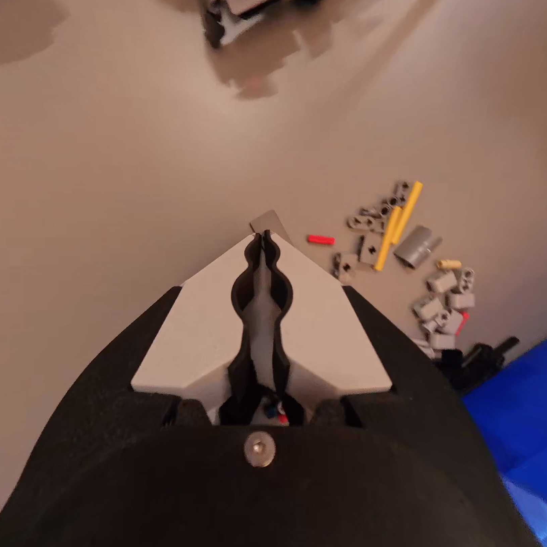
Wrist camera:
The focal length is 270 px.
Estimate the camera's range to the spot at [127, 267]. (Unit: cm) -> 14.8cm.
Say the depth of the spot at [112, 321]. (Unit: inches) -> 5.9in.
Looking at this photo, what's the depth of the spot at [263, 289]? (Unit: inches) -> 6.3in.
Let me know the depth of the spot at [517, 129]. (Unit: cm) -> 17.3cm.
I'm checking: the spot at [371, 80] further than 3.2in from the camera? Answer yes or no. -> Yes.
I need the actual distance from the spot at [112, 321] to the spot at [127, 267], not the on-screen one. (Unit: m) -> 0.031m.
